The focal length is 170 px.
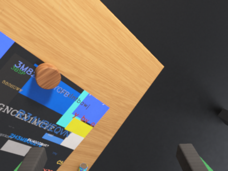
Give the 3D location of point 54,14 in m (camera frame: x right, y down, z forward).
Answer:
(-0.100, -0.120, 0.278)

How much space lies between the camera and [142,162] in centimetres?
174.6

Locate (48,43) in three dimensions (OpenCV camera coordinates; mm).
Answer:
(-115, -73, 292)

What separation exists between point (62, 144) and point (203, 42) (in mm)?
1474

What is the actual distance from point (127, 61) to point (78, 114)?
16.6 cm

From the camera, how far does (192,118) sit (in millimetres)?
1871

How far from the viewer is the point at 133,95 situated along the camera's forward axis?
0.438 m

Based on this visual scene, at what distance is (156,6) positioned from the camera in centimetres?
107.8

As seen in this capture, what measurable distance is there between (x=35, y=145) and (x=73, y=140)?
0.277 ft

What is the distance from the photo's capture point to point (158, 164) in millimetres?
1927

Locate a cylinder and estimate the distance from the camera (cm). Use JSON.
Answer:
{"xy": [47, 76], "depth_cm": 28.4}

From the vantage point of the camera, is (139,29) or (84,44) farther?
(139,29)

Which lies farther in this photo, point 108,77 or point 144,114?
point 144,114

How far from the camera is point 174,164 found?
2.130 meters

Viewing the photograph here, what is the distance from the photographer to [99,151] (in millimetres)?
462

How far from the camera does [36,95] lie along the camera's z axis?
317 millimetres

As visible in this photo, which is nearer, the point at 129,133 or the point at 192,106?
the point at 129,133

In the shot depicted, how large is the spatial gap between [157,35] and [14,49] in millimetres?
1064
